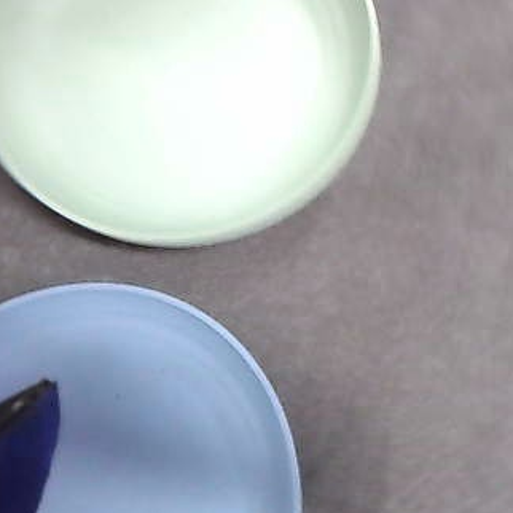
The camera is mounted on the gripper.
How far is the blue plate at [148, 459] laterally from where the fingertips are?
=> Maybe 71 millimetres to the left.
How far is the green plate at [168, 53] laterally from where the fingertips are?
=> Maybe 79 millimetres to the left.
Along the direction of approach, how far does the blue plate at [148, 459] lie ahead of the tips?
=> Approximately 162 millimetres.
Along the direction of approach, how far does the green plate at [168, 53] lie ahead of the tips?
=> Estimated 324 millimetres.
